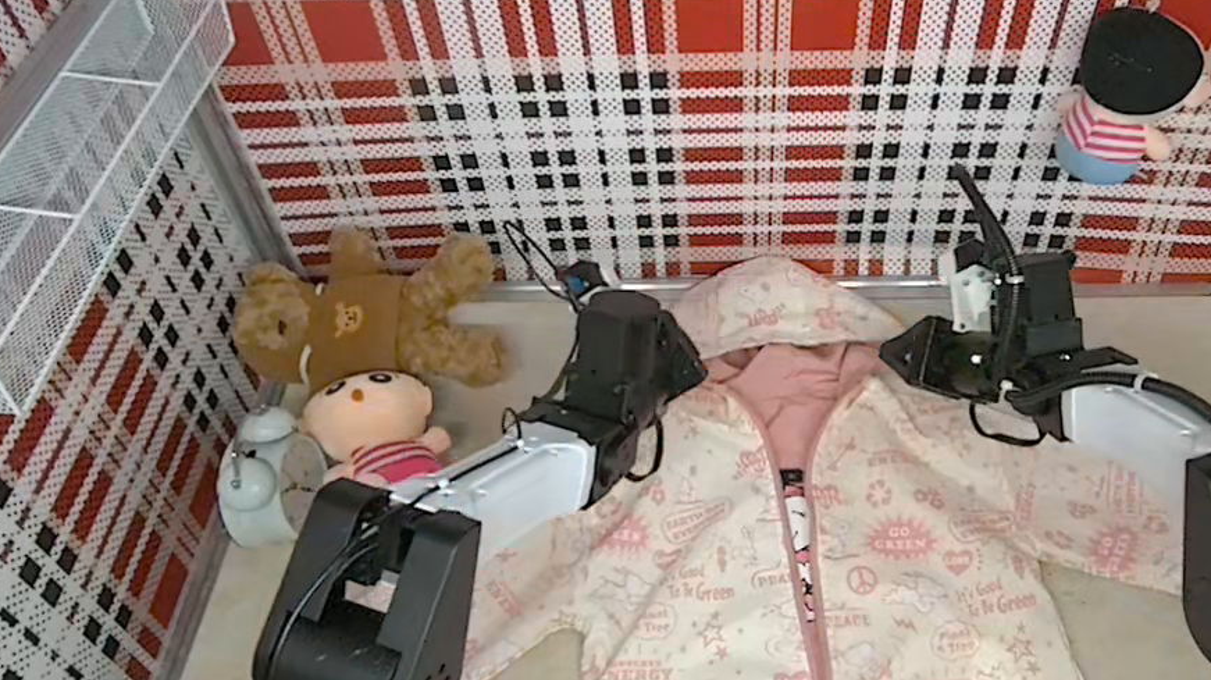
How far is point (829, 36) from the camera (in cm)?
102.9
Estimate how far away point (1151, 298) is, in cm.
125.2
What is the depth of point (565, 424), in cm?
74.2
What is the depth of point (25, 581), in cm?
81.2
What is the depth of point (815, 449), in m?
1.069
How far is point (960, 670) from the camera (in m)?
0.926
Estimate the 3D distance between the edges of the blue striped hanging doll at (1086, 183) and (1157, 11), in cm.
16.8
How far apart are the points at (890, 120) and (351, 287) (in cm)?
61.8
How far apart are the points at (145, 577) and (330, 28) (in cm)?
56.2
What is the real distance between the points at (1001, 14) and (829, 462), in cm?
48.2
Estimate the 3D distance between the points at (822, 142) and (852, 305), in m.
0.188
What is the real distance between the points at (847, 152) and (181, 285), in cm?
72.1
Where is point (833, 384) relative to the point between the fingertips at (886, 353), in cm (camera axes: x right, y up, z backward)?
-4.4, -3.1, -10.0
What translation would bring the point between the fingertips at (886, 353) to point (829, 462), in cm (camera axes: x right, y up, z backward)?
-5.4, -11.2, -4.0
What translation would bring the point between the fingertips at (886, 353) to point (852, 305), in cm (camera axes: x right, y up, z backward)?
-1.7, 6.1, -15.5
